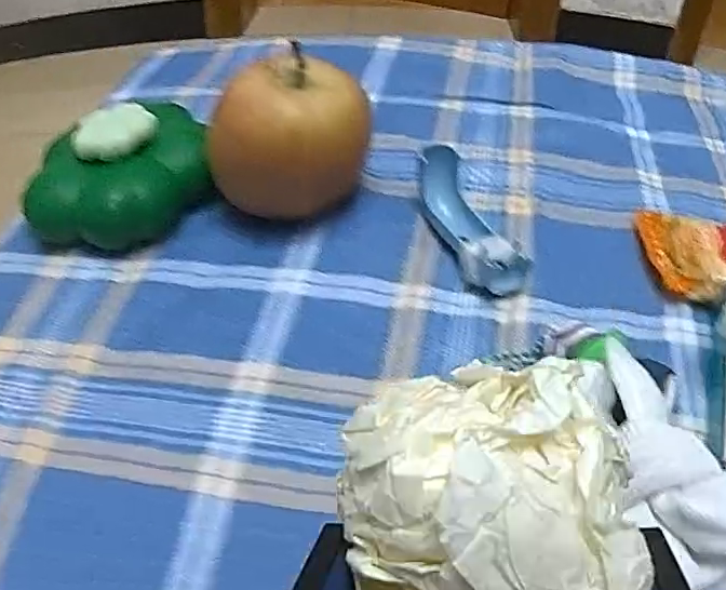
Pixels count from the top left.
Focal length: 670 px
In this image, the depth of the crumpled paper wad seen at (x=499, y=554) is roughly 8.7 cm.
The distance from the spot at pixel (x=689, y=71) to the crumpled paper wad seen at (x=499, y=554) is 40.3 cm.
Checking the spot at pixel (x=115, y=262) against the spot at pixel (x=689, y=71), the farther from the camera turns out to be the spot at pixel (x=689, y=71).
